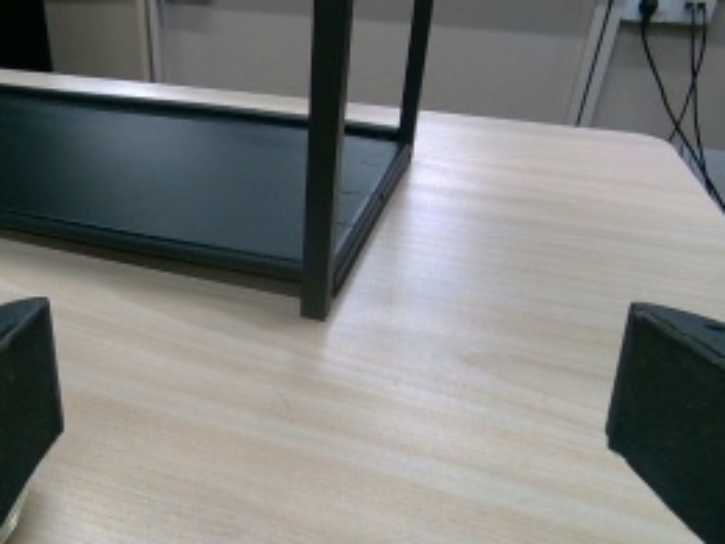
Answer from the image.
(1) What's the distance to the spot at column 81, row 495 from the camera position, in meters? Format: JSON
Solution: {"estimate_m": 0.180}
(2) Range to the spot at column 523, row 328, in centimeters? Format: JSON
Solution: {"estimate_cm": 29.7}
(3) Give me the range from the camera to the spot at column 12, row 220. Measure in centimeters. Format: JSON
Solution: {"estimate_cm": 30.2}
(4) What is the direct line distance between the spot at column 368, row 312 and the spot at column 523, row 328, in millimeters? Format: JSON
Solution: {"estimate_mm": 73}
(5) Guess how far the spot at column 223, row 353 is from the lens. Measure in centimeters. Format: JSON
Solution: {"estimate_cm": 24.9}
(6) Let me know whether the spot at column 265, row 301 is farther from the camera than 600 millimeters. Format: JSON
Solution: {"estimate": false}
